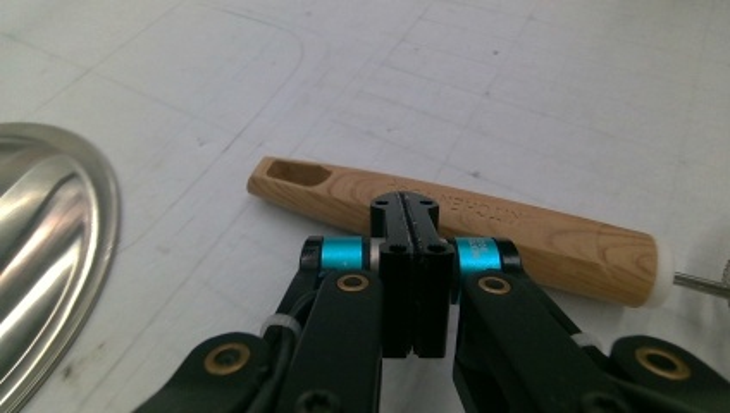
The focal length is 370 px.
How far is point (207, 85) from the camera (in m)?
0.170
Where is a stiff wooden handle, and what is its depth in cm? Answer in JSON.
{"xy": [448, 224], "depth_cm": 9.7}
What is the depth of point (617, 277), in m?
0.092
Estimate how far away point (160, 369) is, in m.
0.103
